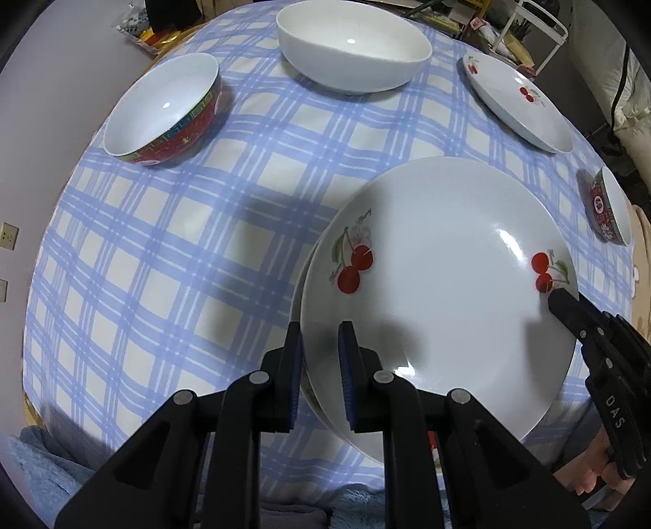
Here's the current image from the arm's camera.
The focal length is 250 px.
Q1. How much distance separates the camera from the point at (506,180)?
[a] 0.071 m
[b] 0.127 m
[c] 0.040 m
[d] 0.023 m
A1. b

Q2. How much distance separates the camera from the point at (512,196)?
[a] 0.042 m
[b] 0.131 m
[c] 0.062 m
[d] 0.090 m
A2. b

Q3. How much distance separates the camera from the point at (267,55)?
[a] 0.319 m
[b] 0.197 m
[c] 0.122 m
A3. b

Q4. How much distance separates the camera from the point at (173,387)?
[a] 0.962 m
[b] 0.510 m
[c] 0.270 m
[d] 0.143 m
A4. d

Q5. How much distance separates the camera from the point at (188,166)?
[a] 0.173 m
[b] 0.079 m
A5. a

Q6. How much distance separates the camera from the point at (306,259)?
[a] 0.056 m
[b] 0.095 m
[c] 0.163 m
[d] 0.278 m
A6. c

